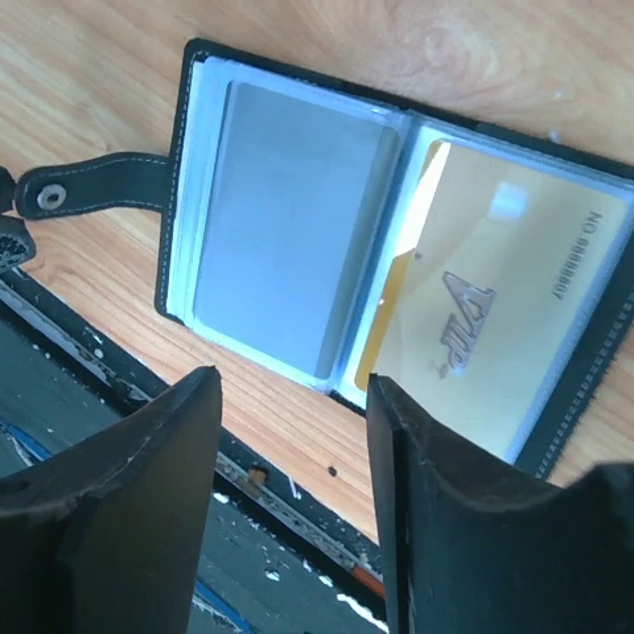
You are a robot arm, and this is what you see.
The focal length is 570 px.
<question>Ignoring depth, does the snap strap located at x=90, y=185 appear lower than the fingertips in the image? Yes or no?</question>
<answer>No.</answer>
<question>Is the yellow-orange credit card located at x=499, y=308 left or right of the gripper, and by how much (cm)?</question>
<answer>5.9 right</answer>
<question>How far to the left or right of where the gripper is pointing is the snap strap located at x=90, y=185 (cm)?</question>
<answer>6.9 left</answer>
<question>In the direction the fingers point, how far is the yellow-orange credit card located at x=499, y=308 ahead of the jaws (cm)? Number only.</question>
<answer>2.4</answer>
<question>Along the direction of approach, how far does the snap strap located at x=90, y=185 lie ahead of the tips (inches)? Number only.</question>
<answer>2.8</answer>
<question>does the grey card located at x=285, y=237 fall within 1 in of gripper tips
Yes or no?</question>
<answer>No.</answer>
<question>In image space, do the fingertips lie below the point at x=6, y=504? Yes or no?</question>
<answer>No.</answer>
